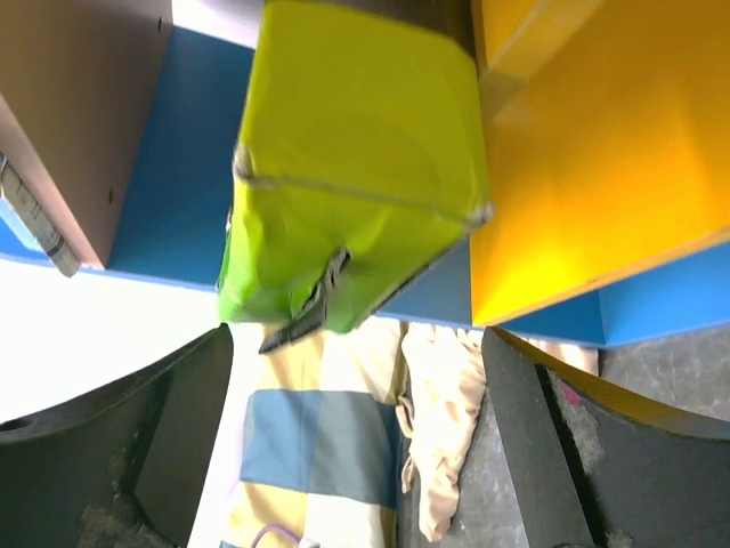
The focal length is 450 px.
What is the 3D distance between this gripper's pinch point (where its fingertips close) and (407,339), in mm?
601

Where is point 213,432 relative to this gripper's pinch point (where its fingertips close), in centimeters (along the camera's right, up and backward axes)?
(-4.1, -2.5, 2.0)

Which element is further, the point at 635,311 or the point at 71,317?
the point at 71,317

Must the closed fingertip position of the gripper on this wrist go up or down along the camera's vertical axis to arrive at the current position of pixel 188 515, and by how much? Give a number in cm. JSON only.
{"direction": "down", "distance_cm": 4.0}

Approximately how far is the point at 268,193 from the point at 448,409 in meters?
0.518

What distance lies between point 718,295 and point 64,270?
40.4 cm

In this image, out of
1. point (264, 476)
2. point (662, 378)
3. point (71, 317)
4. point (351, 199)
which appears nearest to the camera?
point (351, 199)

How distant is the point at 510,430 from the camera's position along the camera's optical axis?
0.403 ft

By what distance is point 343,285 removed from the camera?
0.116 metres

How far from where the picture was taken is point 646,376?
34.9 centimetres

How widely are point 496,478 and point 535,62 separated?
1.632 ft

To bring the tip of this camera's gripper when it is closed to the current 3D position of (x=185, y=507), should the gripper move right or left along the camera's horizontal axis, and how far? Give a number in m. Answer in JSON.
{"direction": "left", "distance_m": 0.042}

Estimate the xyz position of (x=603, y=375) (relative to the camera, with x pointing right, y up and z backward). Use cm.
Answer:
(21.0, -8.7, -38.7)

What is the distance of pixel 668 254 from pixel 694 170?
0.037m

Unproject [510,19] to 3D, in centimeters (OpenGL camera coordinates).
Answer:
(3.3, 5.7, -9.9)

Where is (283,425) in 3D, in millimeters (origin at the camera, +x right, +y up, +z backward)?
(-136, -256, -759)

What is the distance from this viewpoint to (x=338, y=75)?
0.295ft

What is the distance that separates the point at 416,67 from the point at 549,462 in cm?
9.1

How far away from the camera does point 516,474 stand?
0.389 ft

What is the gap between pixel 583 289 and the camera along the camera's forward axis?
9.76 inches

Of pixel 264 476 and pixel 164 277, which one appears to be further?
pixel 264 476

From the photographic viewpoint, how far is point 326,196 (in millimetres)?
85

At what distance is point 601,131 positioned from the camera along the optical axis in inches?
9.63

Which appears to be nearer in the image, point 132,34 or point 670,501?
point 670,501

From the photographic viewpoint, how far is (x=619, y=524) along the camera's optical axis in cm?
7.2

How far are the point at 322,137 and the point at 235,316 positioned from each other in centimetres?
7.8

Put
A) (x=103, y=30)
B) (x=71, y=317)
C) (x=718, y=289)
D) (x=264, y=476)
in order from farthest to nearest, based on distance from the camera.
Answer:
(x=71, y=317) > (x=264, y=476) > (x=718, y=289) > (x=103, y=30)
